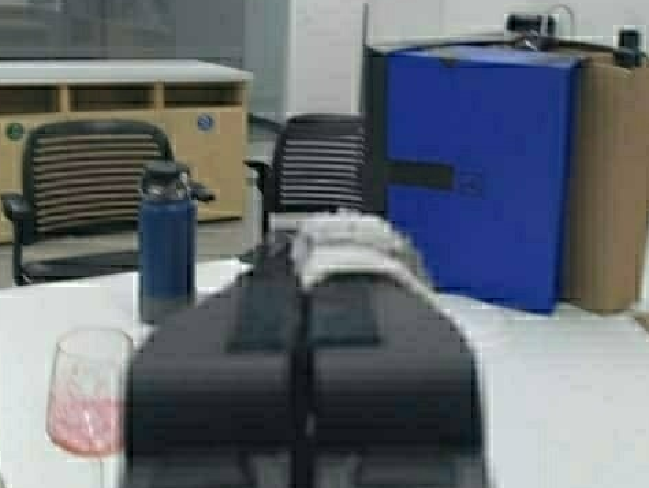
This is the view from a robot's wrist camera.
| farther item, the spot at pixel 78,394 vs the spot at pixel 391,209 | the spot at pixel 391,209 |
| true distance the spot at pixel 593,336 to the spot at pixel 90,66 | 3.93 m |
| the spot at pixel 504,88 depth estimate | 1.29 m |
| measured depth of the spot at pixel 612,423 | 1.06 m |
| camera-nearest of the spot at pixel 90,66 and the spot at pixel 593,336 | the spot at pixel 593,336 |
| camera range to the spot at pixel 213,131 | 4.61 m |
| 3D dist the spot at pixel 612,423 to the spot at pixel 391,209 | 0.53 m |
